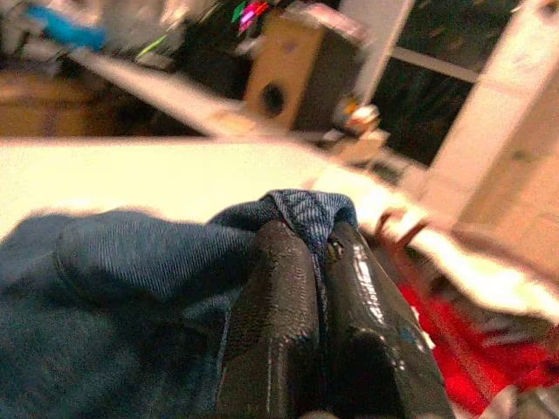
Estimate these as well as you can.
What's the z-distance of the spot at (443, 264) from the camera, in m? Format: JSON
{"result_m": 0.411}

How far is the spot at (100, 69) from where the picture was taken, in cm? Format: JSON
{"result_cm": 105.5}

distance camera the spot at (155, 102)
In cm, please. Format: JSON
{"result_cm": 94.9}

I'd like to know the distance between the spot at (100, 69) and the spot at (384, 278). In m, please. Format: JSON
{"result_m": 1.215}

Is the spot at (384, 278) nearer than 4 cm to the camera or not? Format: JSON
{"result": false}

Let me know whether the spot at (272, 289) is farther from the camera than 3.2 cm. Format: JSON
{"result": true}

